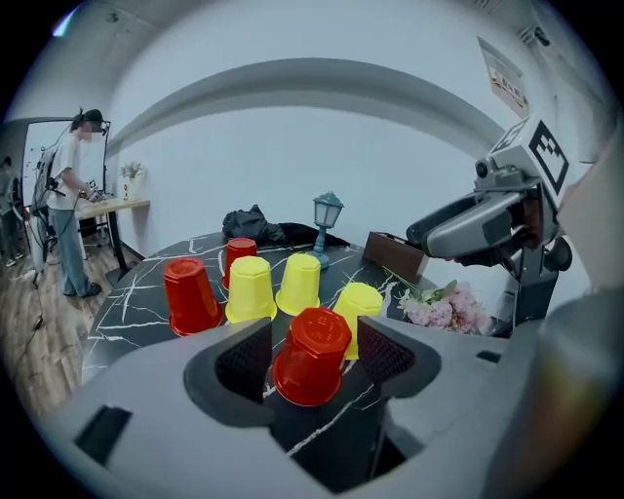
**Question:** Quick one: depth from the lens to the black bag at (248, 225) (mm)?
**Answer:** Approximately 411 millimeters

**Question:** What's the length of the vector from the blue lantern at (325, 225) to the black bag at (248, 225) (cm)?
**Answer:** Approximately 23.2 centimeters

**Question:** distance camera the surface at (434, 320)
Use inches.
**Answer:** Approximately 7.6 inches

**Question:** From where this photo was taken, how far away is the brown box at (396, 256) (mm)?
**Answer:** Approximately 427 millimeters

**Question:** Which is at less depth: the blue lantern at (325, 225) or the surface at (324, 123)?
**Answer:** The blue lantern at (325, 225)

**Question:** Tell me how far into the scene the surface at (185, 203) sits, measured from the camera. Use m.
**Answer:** Approximately 0.786 meters

